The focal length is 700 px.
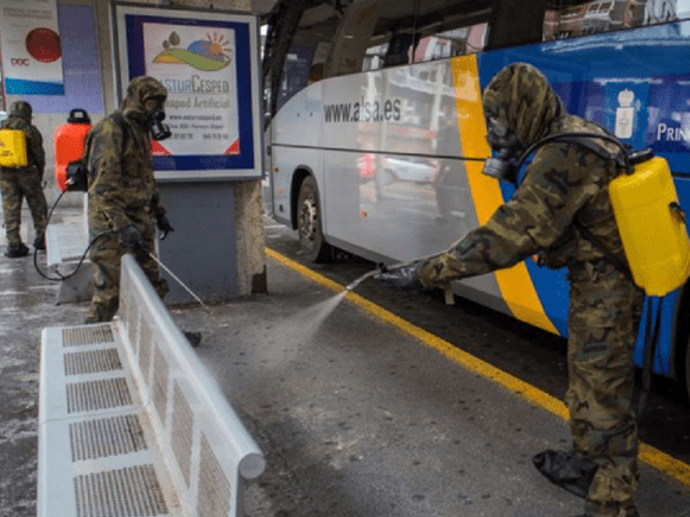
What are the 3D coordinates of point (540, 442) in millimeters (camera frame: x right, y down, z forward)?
(1055, 995, 3748)

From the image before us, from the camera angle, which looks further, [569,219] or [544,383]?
[544,383]

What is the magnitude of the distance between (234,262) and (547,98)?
14.5ft

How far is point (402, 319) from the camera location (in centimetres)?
614

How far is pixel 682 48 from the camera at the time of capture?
11.3 ft

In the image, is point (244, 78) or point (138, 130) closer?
point (138, 130)

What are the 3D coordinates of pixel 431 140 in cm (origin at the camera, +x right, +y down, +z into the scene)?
(70, -95, 561)

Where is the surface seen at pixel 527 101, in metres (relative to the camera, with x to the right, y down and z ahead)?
(0.73, -0.63, 2.78)

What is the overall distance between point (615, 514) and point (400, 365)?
2.33 meters

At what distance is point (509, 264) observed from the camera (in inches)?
107

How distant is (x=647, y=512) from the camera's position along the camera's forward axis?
3.06 meters

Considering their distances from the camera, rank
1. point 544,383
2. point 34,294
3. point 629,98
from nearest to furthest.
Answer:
point 629,98 < point 544,383 < point 34,294

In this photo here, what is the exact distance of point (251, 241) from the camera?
675 centimetres

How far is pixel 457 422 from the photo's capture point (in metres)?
4.03

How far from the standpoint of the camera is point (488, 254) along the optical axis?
107 inches

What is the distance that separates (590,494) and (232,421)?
1683mm

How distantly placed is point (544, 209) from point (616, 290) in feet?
1.53

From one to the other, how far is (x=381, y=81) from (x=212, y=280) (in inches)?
95.3

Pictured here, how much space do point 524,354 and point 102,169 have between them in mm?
3280

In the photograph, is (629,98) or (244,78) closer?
(629,98)

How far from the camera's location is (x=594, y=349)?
2.78 meters

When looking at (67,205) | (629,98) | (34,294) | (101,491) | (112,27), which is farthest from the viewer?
(67,205)

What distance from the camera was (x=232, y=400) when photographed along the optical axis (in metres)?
4.47
